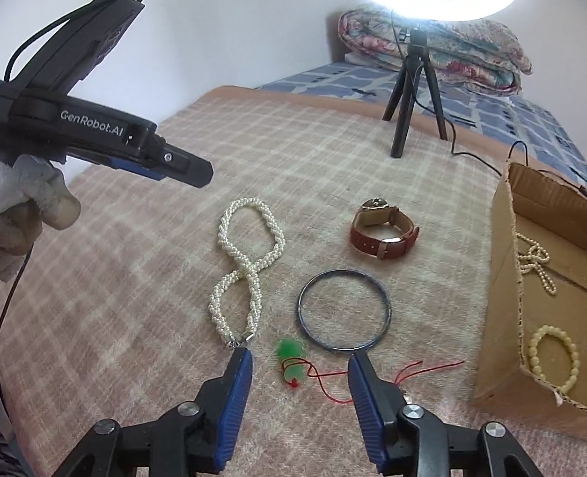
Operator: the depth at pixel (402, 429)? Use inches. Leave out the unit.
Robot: 2.5
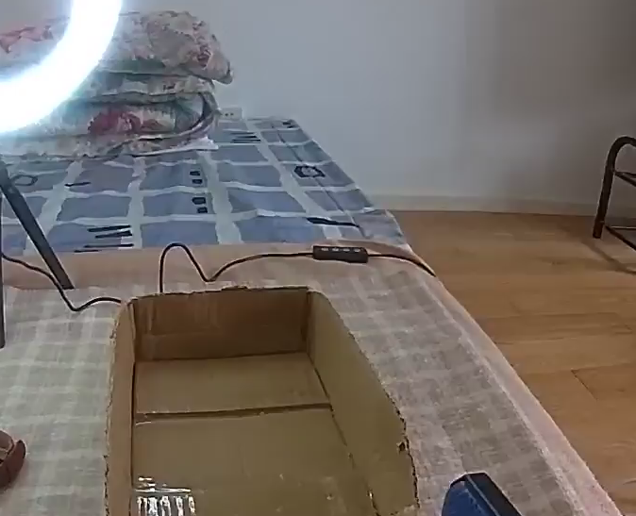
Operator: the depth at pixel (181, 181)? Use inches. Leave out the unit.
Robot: 42.5
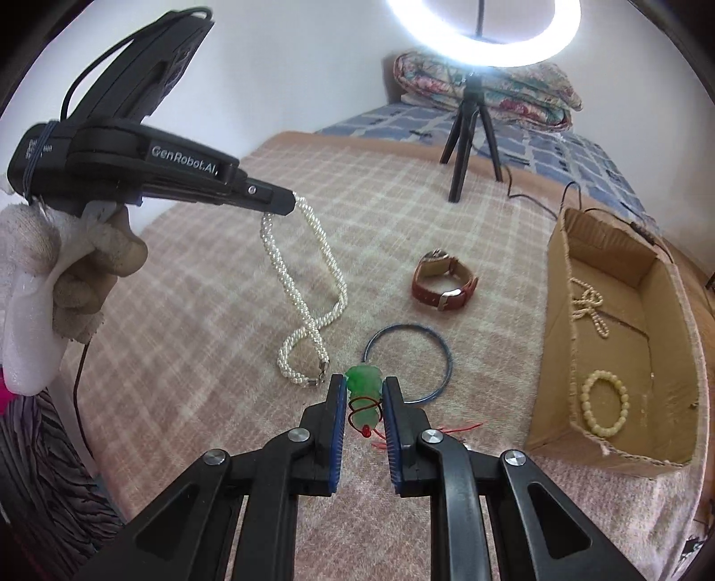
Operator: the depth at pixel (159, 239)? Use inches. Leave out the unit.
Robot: 14.4
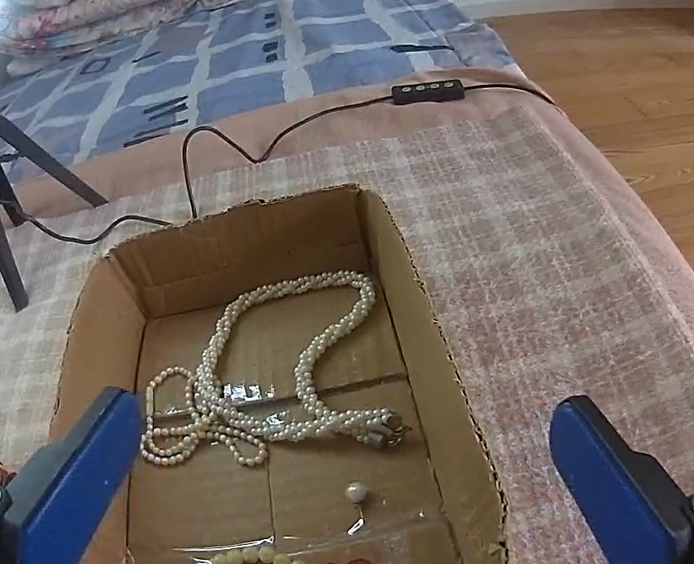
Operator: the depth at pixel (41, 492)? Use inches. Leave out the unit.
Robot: 2.8
